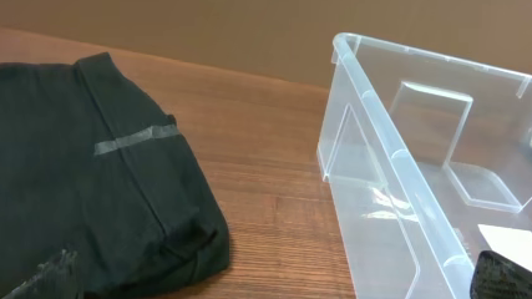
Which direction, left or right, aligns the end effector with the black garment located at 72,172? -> Left
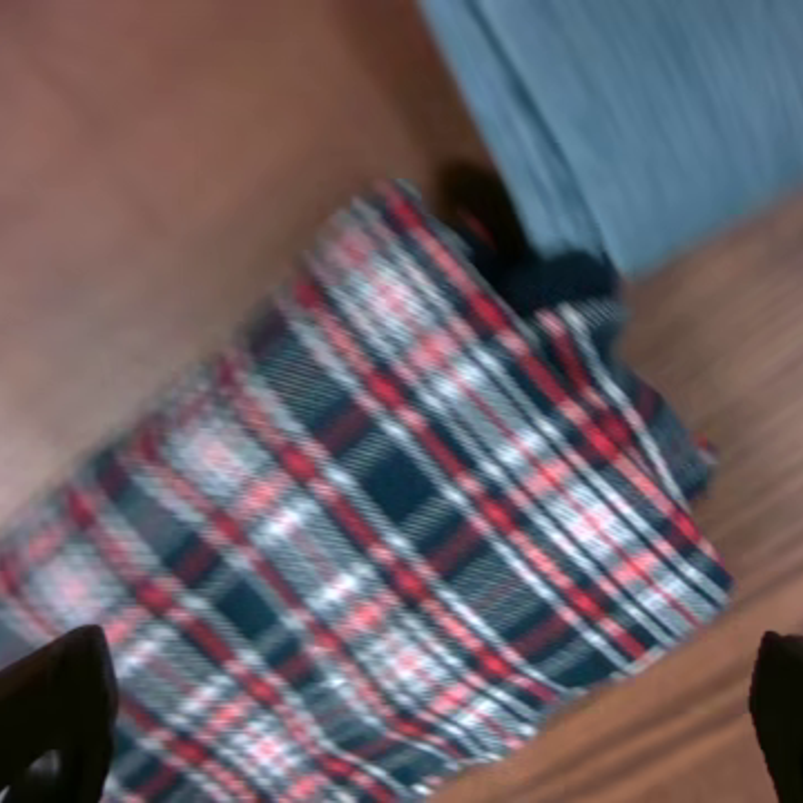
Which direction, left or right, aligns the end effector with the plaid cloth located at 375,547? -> Left
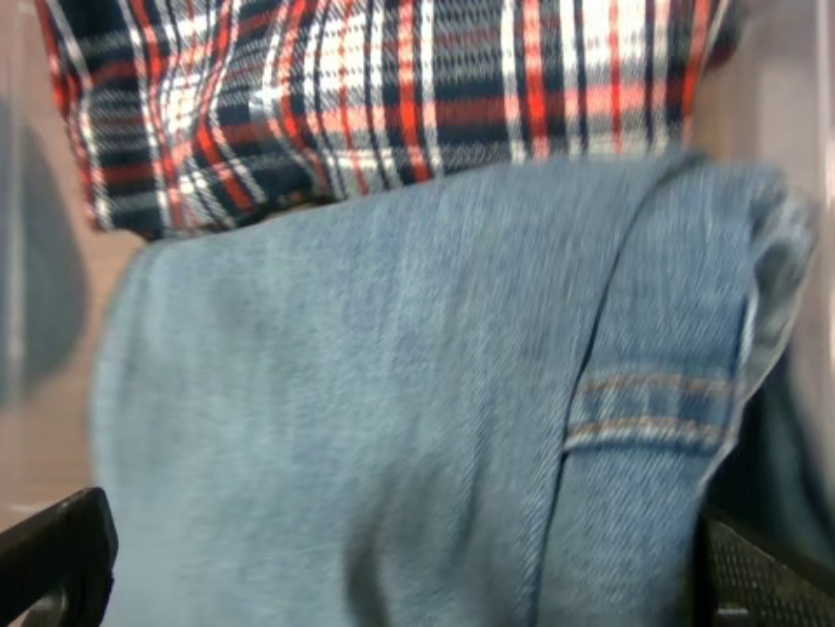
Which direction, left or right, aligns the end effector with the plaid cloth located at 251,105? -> Left
